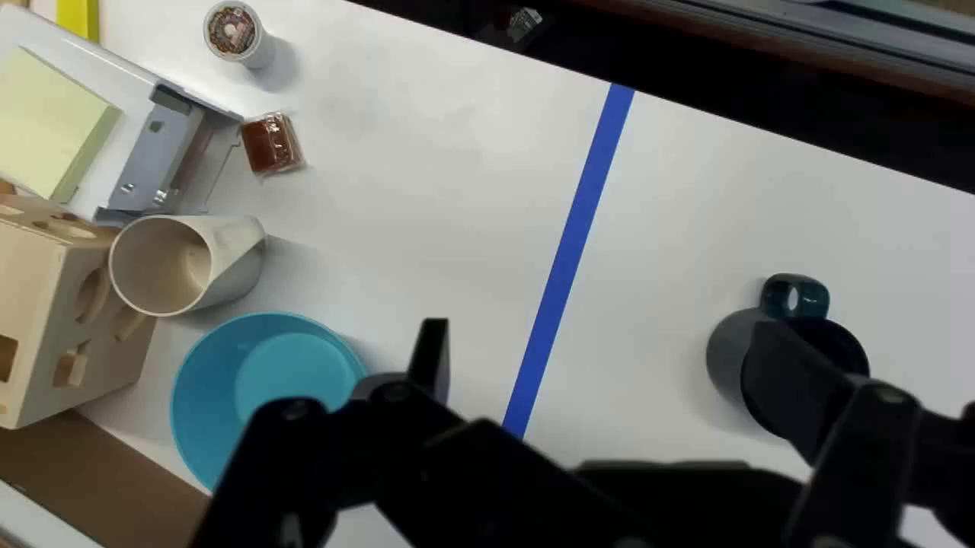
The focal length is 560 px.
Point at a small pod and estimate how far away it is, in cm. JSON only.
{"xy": [232, 33], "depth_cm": 50.6}
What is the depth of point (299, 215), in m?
0.540
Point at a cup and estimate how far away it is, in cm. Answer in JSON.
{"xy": [727, 353], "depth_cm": 48.6}
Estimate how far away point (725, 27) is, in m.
0.523
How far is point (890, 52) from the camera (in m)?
0.481
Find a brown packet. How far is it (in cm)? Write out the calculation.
Location: (270, 143)
Edge pixels: (261, 116), (280, 172)
Span in pixels = √((280 - 261)² + (172 - 116)²) = 59 px
Physical span ≈ 5.7 cm
Depth = focal length · physical span / span in pixels = 560 · 5.7 / 59 = 54.1 cm
